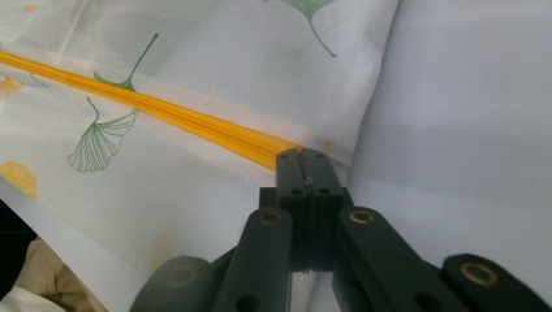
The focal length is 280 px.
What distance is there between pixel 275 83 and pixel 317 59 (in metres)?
0.029

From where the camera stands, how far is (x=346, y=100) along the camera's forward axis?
0.137 metres

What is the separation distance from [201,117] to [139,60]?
87mm

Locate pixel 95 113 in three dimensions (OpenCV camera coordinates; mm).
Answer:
(-149, -34, 232)

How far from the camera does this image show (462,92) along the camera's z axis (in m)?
0.126

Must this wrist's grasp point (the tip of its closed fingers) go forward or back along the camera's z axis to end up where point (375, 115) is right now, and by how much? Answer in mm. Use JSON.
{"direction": "forward", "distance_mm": 28}

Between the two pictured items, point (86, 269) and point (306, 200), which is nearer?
point (306, 200)

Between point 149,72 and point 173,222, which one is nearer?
point 173,222

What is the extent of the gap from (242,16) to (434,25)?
0.410 feet

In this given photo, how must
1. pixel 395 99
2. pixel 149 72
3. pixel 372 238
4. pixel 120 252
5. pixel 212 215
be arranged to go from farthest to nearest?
1. pixel 149 72
2. pixel 120 252
3. pixel 212 215
4. pixel 395 99
5. pixel 372 238

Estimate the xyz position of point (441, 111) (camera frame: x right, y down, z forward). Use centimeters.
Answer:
(7.6, -2.0, 12.8)

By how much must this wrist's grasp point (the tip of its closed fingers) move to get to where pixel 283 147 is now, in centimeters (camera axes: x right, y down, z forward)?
(-0.5, -1.1, 4.1)

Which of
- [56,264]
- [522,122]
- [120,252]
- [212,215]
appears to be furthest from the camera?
[56,264]

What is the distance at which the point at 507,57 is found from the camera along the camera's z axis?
12.1 centimetres

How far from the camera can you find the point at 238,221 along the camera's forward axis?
0.164m

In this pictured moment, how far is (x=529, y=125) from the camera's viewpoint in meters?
0.110

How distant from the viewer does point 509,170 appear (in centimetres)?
10.9

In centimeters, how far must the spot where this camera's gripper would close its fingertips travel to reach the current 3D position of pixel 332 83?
6.1

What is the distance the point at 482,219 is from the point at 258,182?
0.343 feet

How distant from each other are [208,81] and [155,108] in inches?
1.85

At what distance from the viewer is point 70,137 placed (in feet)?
0.790

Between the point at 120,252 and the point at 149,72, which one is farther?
the point at 149,72

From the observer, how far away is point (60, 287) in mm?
332

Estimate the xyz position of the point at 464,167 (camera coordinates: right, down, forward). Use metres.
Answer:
(0.079, 0.005, 0.117)

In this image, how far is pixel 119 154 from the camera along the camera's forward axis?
21.4cm

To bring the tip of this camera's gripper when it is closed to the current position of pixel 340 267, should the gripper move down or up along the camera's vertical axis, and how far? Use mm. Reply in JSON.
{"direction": "down", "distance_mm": 22}

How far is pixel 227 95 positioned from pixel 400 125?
10.9 centimetres
